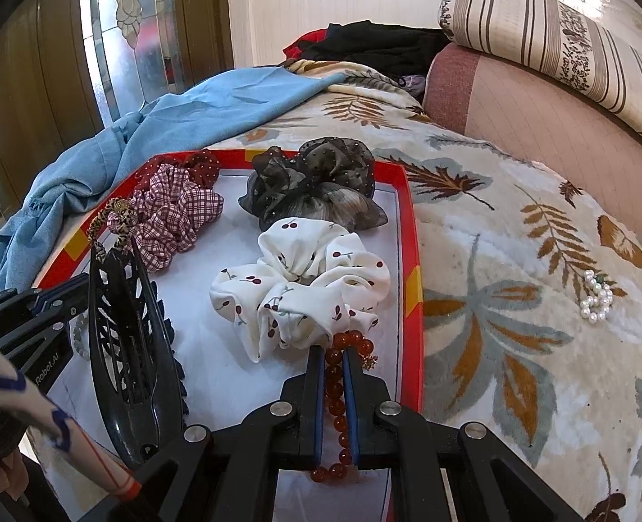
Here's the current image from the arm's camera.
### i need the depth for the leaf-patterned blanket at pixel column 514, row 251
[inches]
8 inches

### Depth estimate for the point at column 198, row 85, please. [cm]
56 centimetres

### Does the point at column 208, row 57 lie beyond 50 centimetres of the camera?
yes

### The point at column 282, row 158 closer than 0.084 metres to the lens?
no

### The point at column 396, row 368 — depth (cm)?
13 centimetres

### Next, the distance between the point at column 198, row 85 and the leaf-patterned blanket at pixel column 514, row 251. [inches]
30 inches

